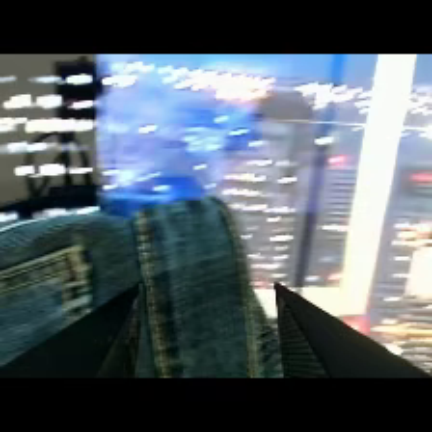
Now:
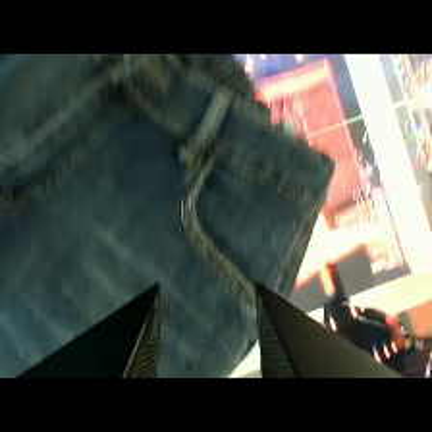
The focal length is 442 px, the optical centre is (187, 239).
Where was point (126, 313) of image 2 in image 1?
on the gripper
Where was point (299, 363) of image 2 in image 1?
on the gripper
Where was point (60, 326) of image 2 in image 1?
out of view
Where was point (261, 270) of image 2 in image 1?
out of view
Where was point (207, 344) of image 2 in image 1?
out of view
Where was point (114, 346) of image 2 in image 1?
on the gripper
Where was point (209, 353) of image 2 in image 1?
out of view
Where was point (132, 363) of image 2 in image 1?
on the gripper
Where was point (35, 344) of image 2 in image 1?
out of view
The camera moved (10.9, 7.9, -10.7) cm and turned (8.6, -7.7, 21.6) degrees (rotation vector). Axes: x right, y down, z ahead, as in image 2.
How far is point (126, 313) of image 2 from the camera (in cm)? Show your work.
Match in image 1: it moves with the camera, so can't triangulate
Estimated depth ~ 13.4 cm
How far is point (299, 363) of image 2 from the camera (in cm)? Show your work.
Match in image 1: it moves with the camera, so can't triangulate
Estimated depth ~ 11.3 cm
